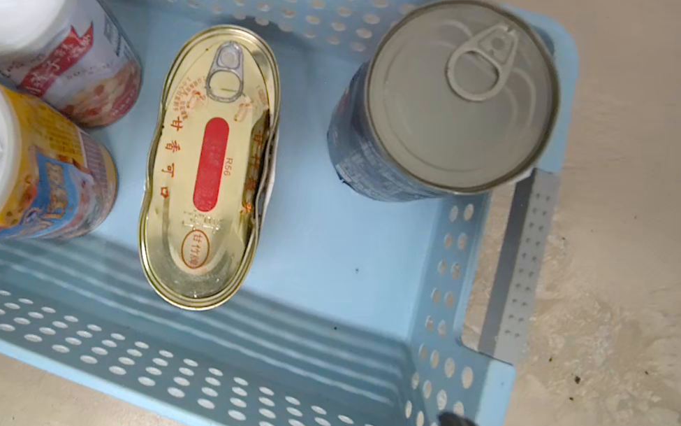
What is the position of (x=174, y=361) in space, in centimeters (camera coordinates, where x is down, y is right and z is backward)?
(7.8, -9.3, -25.5)

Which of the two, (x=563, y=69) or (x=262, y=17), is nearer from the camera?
(x=563, y=69)

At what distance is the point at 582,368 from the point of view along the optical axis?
329mm

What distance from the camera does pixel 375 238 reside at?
31.2 centimetres

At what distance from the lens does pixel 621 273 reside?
337 millimetres

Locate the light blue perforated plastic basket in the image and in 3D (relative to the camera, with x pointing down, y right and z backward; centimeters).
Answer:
(272, 389), at (9.4, -4.1, -27.8)

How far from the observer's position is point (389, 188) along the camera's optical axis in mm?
245

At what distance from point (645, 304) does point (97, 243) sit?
331mm

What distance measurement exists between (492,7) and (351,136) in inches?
2.94

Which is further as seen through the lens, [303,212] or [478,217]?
[303,212]

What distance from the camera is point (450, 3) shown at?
21.1 centimetres

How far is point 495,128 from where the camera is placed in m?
0.213

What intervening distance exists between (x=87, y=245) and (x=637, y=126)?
349 millimetres

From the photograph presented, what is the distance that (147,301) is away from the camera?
0.281 meters

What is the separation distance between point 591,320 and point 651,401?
0.164 ft

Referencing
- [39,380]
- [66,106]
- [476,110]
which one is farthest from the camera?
[39,380]

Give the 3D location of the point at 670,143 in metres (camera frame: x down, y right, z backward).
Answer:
(-0.041, 0.190, -0.348)

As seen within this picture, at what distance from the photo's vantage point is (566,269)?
33.1 centimetres
